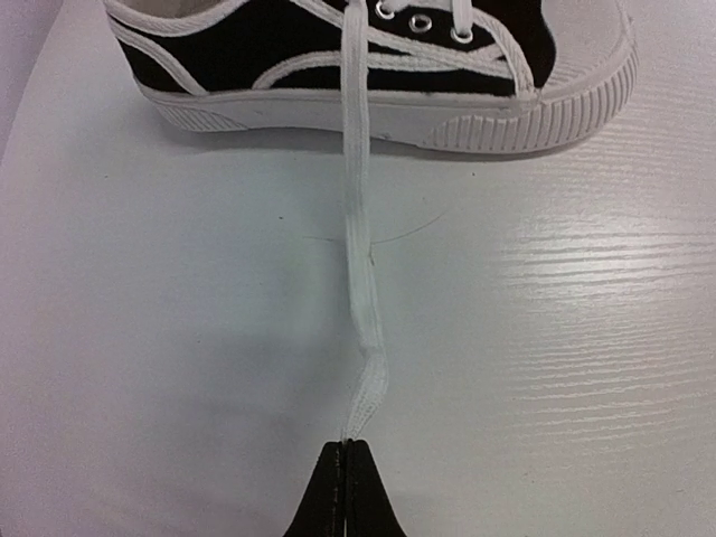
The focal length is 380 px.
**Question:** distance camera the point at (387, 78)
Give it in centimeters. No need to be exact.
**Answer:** Estimated at 13 centimeters.

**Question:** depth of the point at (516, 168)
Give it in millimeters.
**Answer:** Looks like 150 millimeters.

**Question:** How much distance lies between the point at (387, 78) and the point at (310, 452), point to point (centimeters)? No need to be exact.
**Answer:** roughly 16 centimeters

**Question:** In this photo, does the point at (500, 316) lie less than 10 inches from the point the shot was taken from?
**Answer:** Yes

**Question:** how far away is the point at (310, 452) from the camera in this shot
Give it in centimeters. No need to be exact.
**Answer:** 15 centimeters, roughly.

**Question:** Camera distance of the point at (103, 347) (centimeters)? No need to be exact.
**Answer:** The depth is 20 centimeters.

